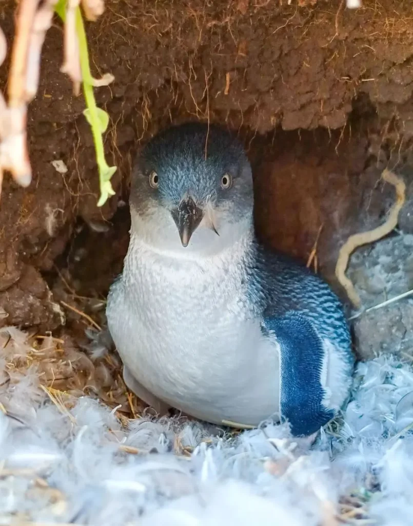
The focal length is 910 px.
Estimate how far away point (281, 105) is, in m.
0.65
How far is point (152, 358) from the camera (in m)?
0.60
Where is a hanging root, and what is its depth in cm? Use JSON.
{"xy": [369, 236], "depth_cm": 70.6}
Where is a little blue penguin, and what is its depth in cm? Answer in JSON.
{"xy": [220, 297], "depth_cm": 59.4}
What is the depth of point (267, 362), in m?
0.60
